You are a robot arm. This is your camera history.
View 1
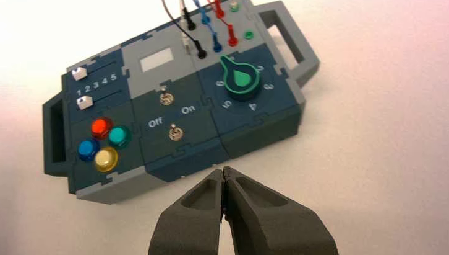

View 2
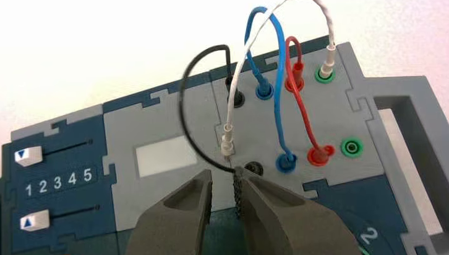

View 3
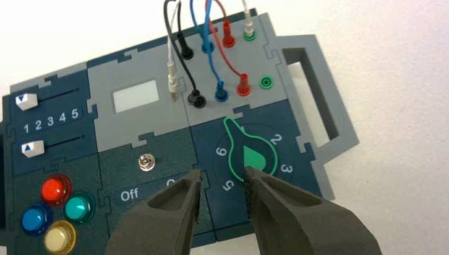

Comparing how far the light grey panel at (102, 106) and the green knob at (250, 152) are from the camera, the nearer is the green knob.
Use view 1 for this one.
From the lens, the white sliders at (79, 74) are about 0.385 m away.
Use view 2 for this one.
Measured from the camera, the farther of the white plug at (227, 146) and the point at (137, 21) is the point at (137, 21).
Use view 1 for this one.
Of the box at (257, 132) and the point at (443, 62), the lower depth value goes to the box at (257, 132).
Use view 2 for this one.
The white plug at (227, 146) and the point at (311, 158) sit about 0.061 m from each other.
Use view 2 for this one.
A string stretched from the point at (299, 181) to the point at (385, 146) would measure 0.061 m.
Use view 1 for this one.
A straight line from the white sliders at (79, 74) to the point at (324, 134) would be 0.372 m long.
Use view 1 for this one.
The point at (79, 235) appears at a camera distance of 0.388 m.
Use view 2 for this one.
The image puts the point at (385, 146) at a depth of 0.184 m.
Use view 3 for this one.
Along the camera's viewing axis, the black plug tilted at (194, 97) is 0.263 m out.
